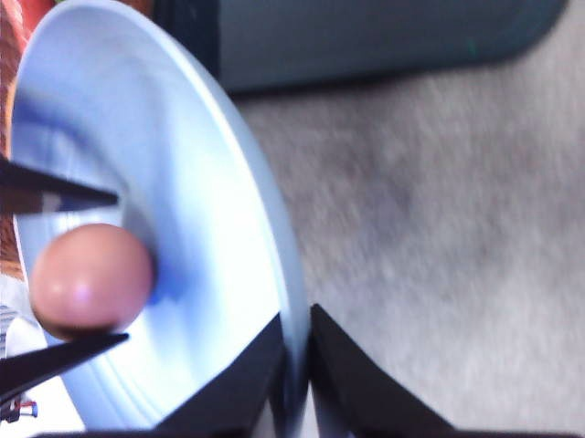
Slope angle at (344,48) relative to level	3°
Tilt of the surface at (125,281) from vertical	3°
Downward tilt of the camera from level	50°
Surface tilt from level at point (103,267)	69°
